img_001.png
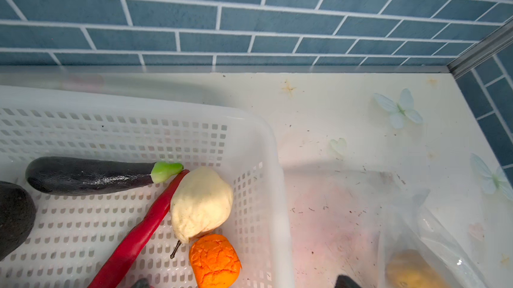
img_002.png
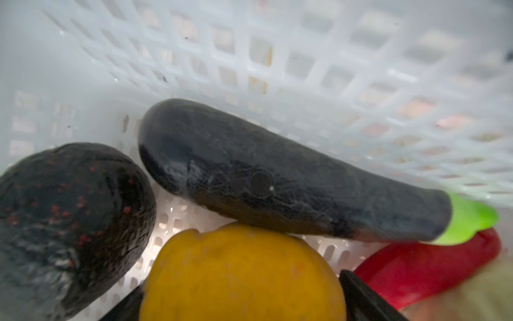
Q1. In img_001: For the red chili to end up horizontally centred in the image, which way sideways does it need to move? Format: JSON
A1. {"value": "right"}

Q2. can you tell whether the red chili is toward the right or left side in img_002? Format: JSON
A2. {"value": "right"}

